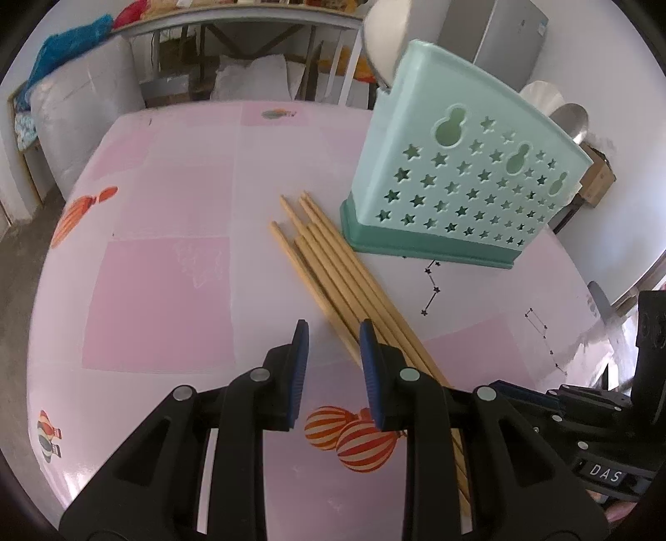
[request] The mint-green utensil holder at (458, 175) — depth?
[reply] About 140 mm
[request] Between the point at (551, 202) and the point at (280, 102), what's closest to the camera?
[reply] The point at (551, 202)
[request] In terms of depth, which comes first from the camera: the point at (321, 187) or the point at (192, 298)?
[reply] The point at (192, 298)
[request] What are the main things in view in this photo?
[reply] A mint-green perforated basket, several wooden chopsticks, a pink-and-white patterned tabletop and a black gripper are in view.
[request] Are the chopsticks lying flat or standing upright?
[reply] The chopsticks are lying flat on the table.
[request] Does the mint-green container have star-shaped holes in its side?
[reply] Yes, its side has rows of star-shaped holes.
